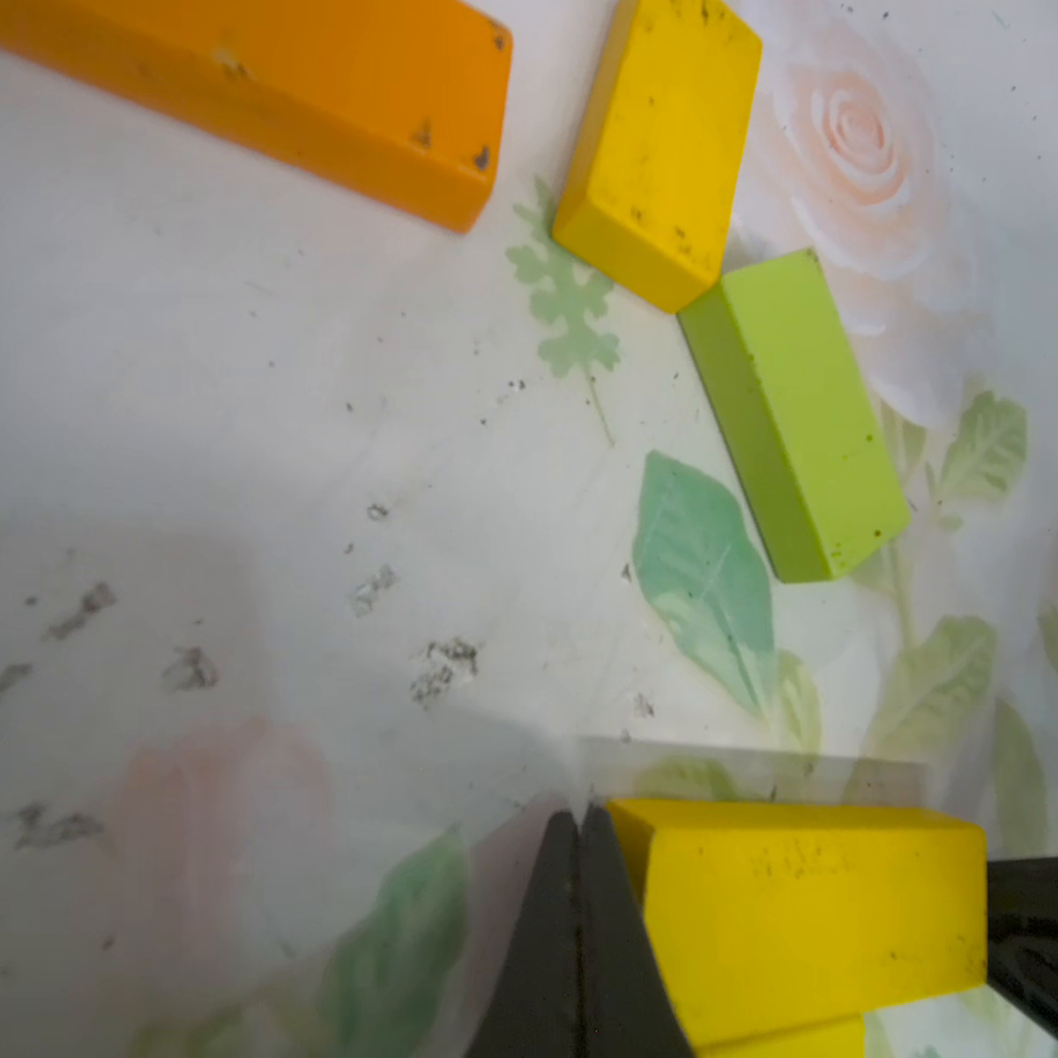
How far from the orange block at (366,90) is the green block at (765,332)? 7.8 cm
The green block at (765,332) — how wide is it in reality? 3.3 cm
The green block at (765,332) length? 6.0 cm
